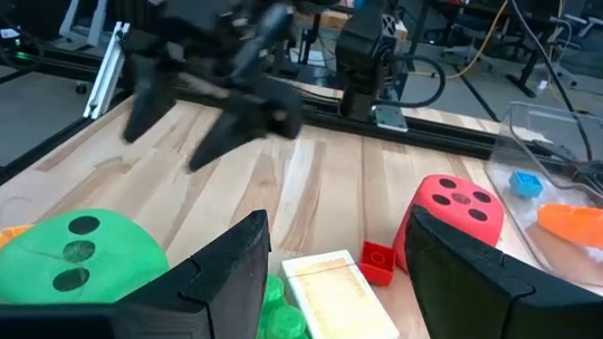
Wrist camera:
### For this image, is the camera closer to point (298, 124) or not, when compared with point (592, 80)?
yes

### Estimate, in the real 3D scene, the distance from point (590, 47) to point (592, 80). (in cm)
39.2 centimeters

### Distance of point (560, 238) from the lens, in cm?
43.0 centimeters

